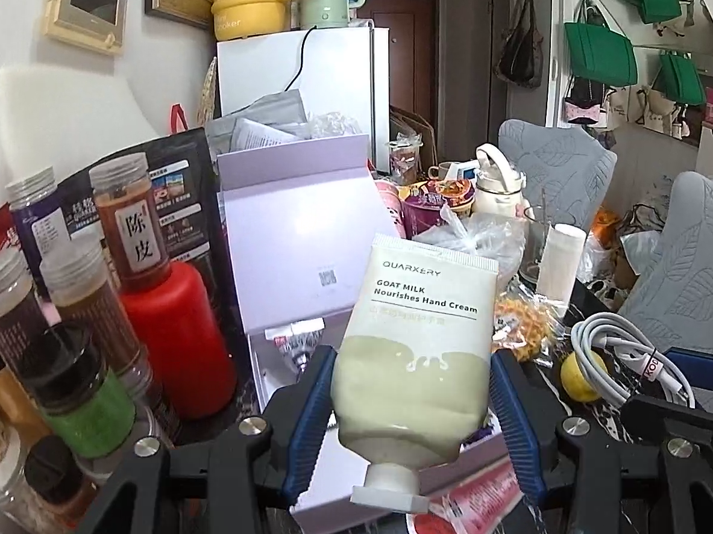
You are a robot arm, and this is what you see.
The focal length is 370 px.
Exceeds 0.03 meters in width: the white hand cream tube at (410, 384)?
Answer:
yep
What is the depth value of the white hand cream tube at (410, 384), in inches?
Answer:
Measured from the camera, the white hand cream tube at (410, 384) is 4.2 inches away.
